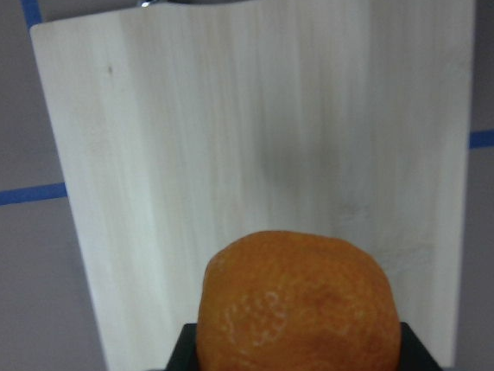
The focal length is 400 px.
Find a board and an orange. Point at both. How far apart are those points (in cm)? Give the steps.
Board: pixel (241, 136), depth ≈ 23.7 cm
Orange: pixel (298, 322), depth ≈ 14.1 cm
Difference across the image ≈ 8.4 cm
Depth difference = 23.7 − 14.1 = 9.6 cm
Straight-line distance = √(difference across the image² + depth difference²) = √(8.4² + 9.6²) = 12.8 cm
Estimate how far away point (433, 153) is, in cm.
23.2
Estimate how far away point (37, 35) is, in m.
0.231
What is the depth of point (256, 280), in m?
0.148
